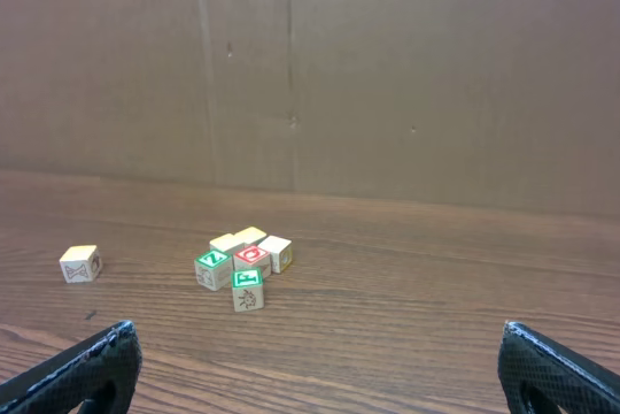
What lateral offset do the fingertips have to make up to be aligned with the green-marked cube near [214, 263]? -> left by 11.3 centimeters
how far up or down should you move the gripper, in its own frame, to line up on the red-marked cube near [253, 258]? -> down by 15.5 centimeters
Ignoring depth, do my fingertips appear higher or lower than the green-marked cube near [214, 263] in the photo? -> lower
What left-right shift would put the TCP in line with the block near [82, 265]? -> left by 26.6 centimeters
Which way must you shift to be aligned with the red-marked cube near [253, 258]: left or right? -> left
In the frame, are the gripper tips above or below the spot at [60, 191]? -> below
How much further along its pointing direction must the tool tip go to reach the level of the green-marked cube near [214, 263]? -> approx. 26.9 centimeters
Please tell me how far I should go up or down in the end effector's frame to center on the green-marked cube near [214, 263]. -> down by 15.4 centimeters
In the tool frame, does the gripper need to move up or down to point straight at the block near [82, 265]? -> down
